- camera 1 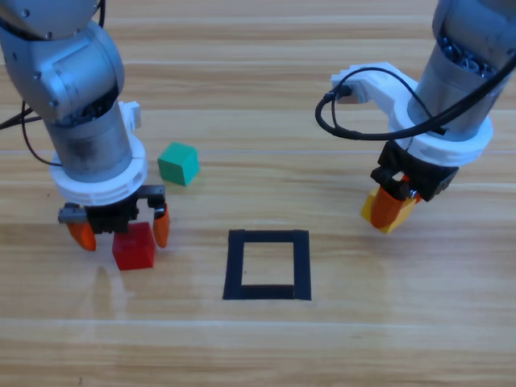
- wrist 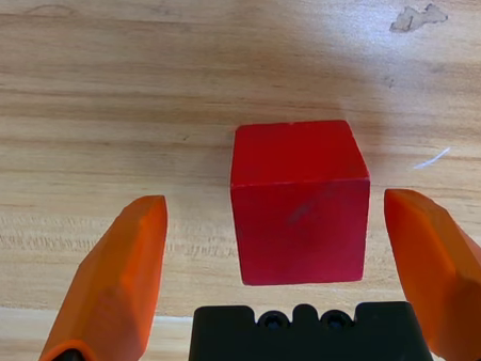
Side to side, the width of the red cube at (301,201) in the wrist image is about 3.9 cm.
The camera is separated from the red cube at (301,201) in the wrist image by 12.1 cm.
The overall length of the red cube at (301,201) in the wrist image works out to 5.5 cm.
